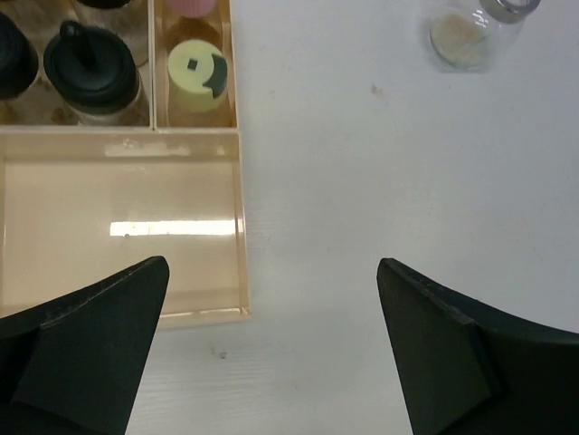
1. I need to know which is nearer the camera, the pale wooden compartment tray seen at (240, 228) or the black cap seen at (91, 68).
the black cap
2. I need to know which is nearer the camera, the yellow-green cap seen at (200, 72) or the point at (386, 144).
the yellow-green cap seen at (200, 72)
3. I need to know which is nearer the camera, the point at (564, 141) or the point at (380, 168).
the point at (380, 168)
